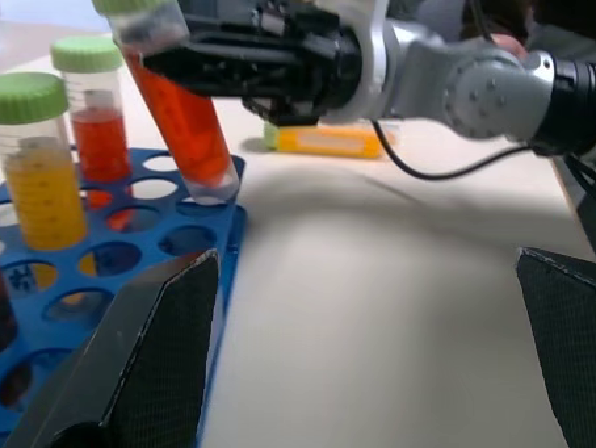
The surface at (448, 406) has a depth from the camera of 23.1 centimeters.
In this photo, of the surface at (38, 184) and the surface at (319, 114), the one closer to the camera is the surface at (38, 184).
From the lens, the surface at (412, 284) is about 30.5 centimeters away.
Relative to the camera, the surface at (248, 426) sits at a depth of 21.9 centimeters.
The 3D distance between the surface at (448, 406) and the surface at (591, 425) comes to 16.7 centimeters.
